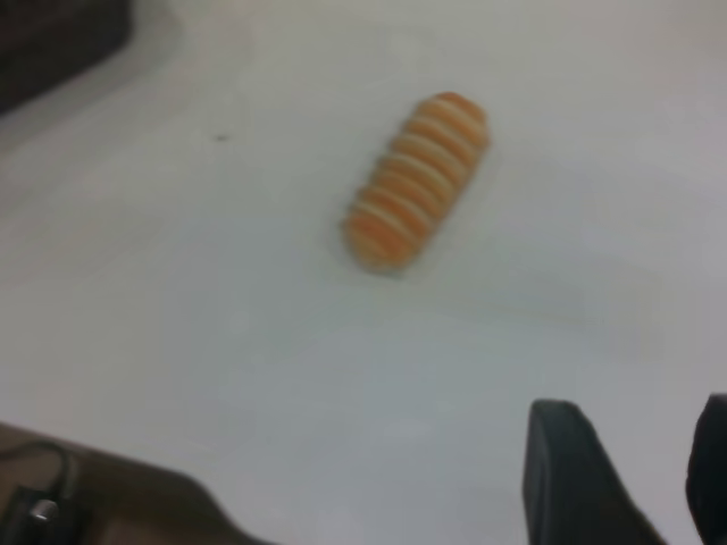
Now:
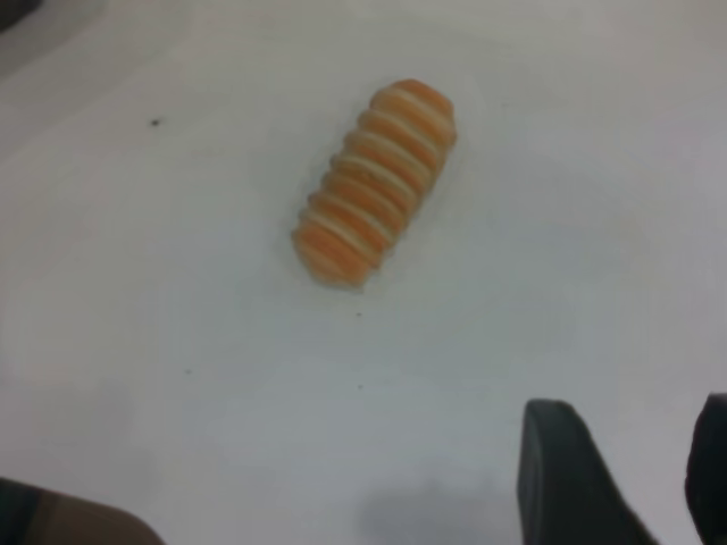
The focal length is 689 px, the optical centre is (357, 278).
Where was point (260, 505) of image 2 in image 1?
[308, 465]
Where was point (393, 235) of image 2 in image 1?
[432, 223]
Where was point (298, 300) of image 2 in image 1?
[345, 284]
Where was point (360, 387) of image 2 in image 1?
[401, 362]
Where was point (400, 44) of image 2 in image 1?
[438, 67]
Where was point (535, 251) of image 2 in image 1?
[564, 244]
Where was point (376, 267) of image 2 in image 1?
[417, 252]
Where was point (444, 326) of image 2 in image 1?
[479, 309]
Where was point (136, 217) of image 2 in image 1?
[203, 211]
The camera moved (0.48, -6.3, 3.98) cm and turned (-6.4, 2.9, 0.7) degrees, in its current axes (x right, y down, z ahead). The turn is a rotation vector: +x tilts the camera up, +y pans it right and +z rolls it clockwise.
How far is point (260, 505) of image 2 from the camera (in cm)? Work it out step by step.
Match in image 1: (308, 465)
Lens distortion: small
Without the rotation = (308, 465) rotated by (6.4, -2.9, -0.7) degrees = (276, 386)
Shift in y = 386 - 505 = -119 px
Pixels from centre = 386 - 278 = 108 px
Depth = (focal length * move down - pixels from centre * move ahead) / shift = (689 * (-6.3) - 108 * 3.98) / (-119) = (-4340.7 - 429.84) / (-119) = -4770.54 / (-119) = 40.1 cm
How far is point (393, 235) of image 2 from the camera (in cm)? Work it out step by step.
Match in image 1: (432, 223)
Lens distortion: small
Without the rotation = (432, 223) rotated by (6.4, -2.9, -0.7) degrees = (397, 144)
Shift in y = 144 - 235 = -91 px
Pixels from centre = 144 - 278 = -134 px
Depth = (focal length * move down - pixels from centre * move ahead) / shift = (689 * (-6.3) - (-134) * 3.98) / (-91) = (-4340.7 - (-533.32)) / (-91) = -3807.38 / (-91) = 41.8 cm
